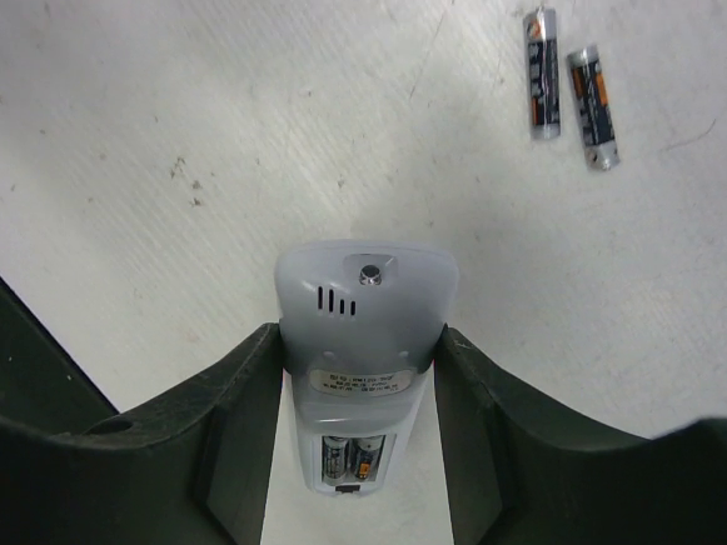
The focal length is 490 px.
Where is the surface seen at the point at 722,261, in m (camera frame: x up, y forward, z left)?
(0.004, 0.187, -0.138)

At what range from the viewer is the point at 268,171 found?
0.205 metres

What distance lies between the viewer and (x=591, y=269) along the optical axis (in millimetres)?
196

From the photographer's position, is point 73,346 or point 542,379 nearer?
point 542,379

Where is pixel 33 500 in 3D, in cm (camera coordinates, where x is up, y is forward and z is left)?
(-1.9, 4.1, 2.8)

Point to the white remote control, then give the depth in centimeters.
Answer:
(364, 316), 12.7 centimeters

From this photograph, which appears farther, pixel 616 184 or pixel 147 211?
pixel 147 211

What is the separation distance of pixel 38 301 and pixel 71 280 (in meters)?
0.025

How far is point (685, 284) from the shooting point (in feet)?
0.628

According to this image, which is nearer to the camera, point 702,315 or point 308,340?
point 308,340

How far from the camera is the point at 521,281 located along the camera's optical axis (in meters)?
0.202

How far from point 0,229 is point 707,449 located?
0.286 meters

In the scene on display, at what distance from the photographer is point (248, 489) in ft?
0.330

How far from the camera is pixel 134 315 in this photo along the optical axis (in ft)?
0.786

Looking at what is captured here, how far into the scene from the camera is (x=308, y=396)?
149mm

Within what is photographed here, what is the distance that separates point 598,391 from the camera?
0.212 m

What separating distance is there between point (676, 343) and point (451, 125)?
0.128 m
